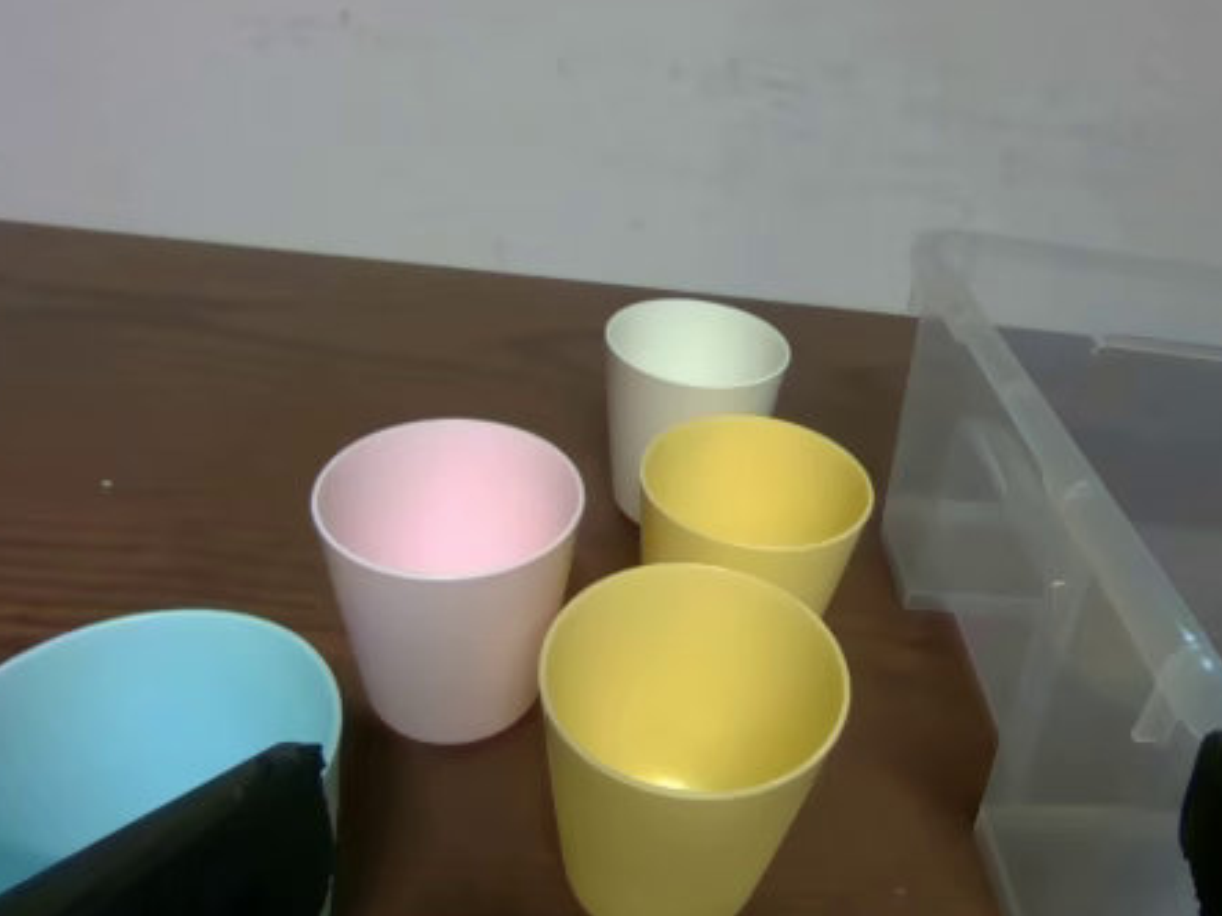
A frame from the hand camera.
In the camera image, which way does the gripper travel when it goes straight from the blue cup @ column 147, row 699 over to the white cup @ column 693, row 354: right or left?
Right.
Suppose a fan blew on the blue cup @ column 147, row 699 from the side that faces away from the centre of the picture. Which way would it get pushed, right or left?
Right.
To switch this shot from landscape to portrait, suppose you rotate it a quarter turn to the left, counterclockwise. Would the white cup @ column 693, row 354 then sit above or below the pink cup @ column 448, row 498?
Above.
